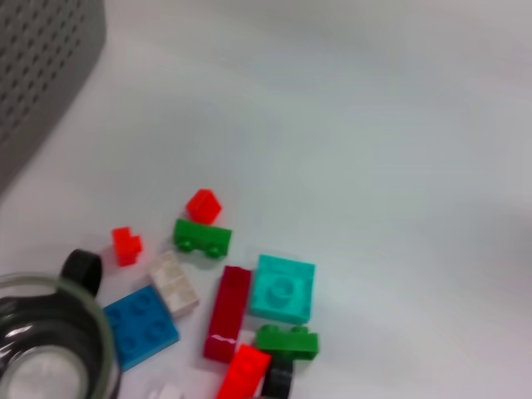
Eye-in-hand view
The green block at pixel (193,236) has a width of 0.015 m.
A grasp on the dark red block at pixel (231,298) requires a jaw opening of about 0.015 m.
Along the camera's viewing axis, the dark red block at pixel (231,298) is 0.262 m out.
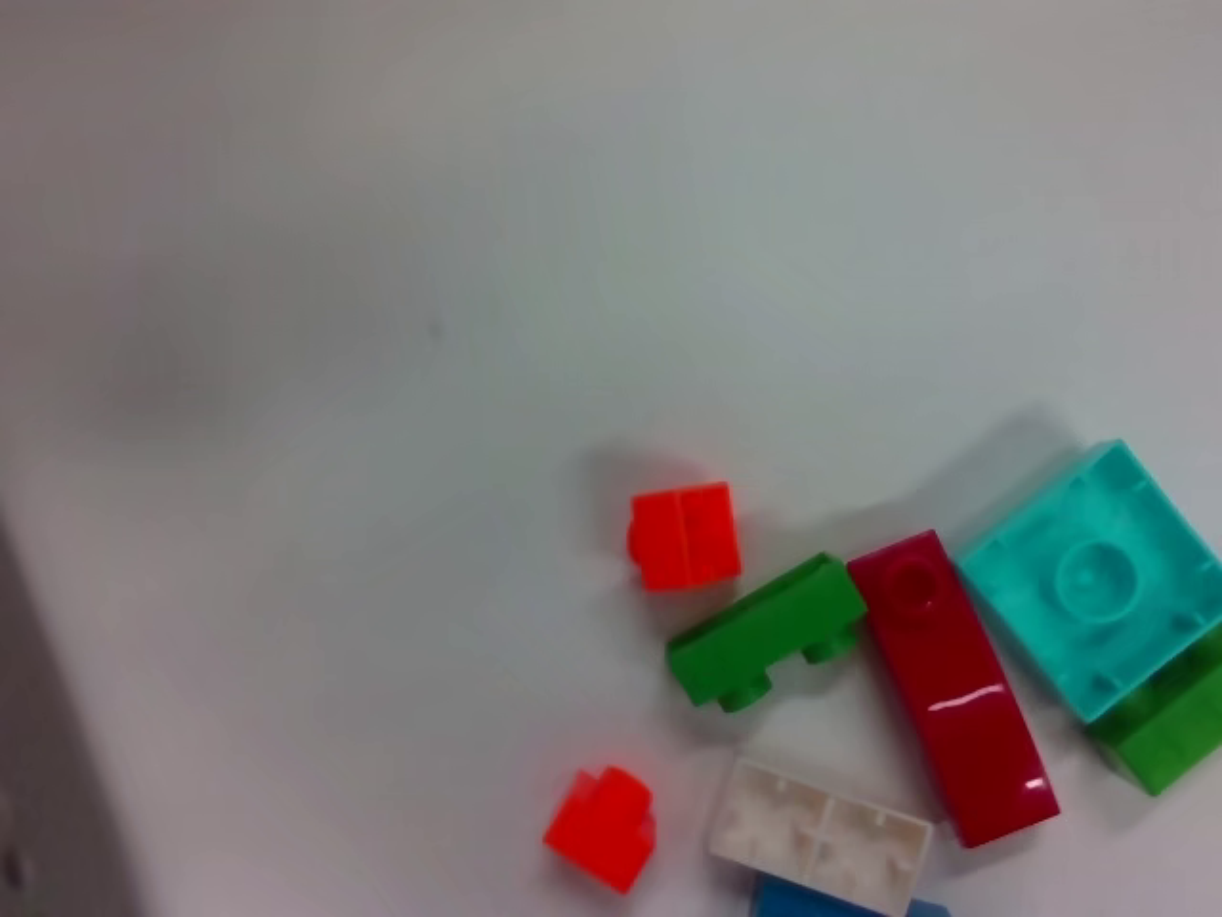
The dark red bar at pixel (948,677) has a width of 0.015 m.
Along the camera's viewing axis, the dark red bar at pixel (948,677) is 0.183 m out.
